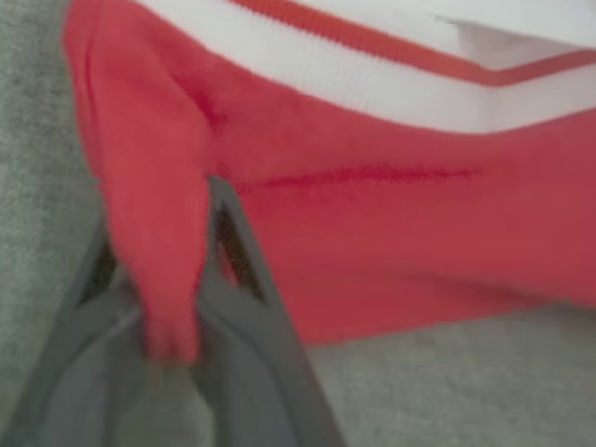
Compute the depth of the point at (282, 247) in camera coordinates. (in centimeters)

Around 11.6 cm.

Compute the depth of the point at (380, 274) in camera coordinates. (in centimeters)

Around 12.5 cm.

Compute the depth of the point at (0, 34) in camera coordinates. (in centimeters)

Around 11.0 cm.

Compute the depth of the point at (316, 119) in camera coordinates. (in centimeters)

Around 12.2 cm.

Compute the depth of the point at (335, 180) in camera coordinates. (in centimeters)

Around 12.8 cm.

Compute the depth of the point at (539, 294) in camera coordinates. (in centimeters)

Around 14.5 cm.

